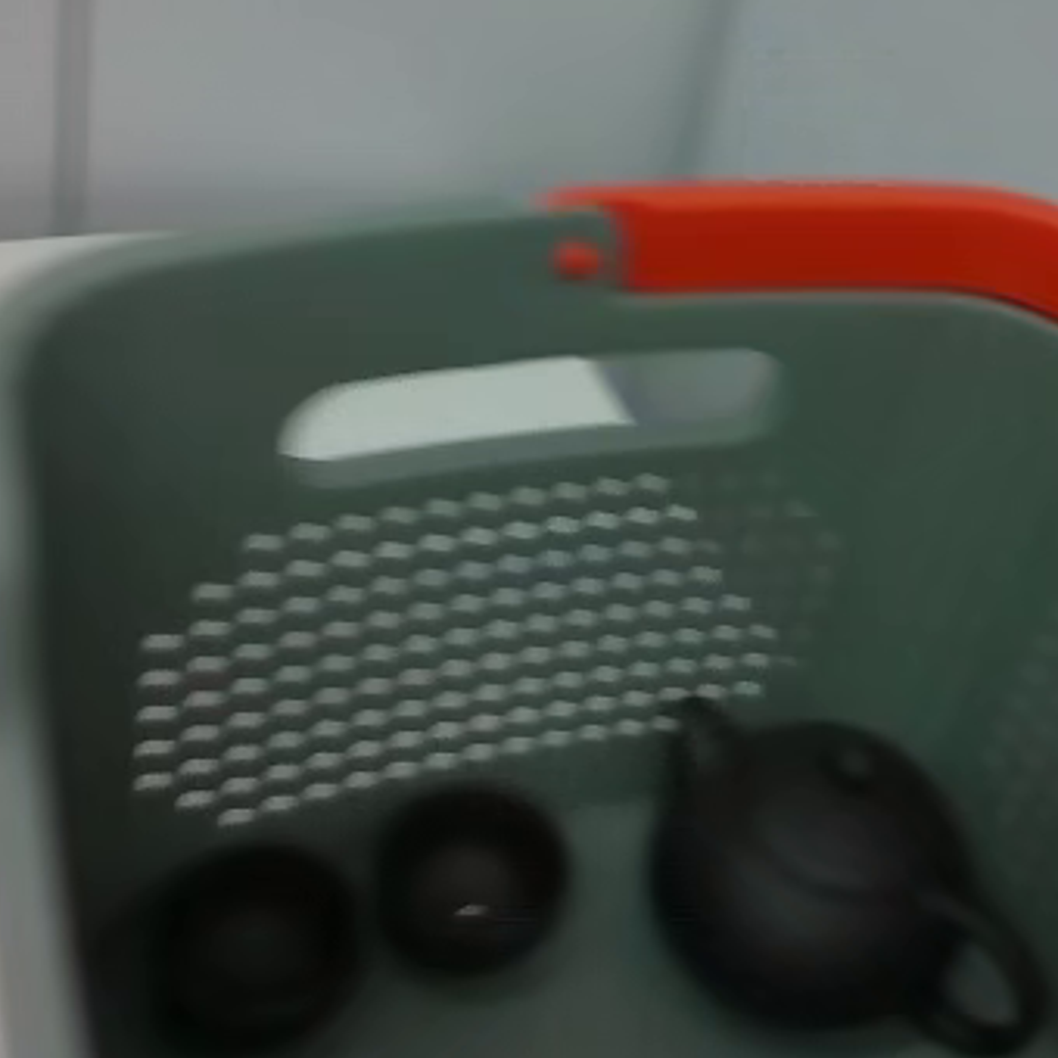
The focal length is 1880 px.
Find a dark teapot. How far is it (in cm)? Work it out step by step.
Position in the image: (816, 897)
Edges: (654, 848), (986, 902)
Size in the image = sqrt((986 - 654)^2 + (902 - 848)^2) = 336 px
Physical size ≈ 8.2 cm
Depth = focal length * physical size / size in the image = 1880 * 8.2 / 336 = 45.9 cm
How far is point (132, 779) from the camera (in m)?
0.413
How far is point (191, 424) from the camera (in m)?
0.356
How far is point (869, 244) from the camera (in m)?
0.413
